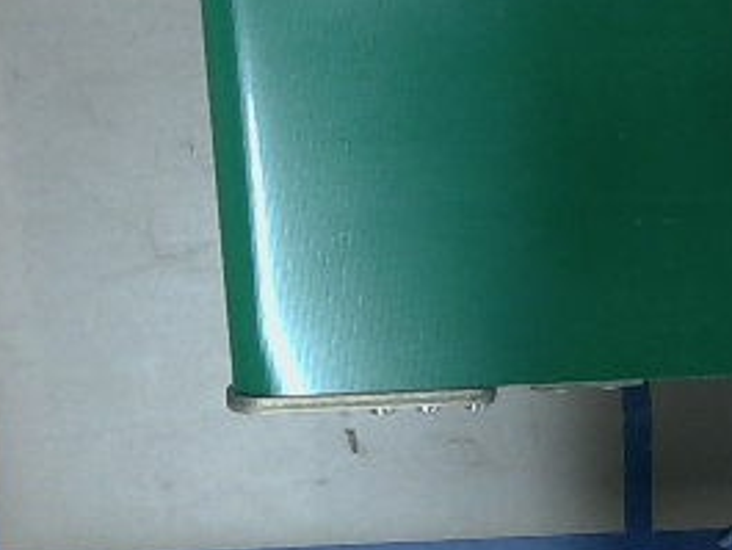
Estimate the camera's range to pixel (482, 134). Depth: 0.366 m.
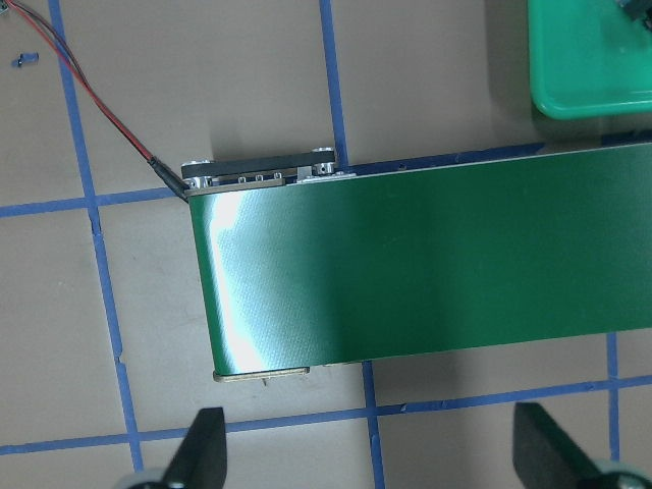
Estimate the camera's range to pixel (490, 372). Depth: 0.464 m.
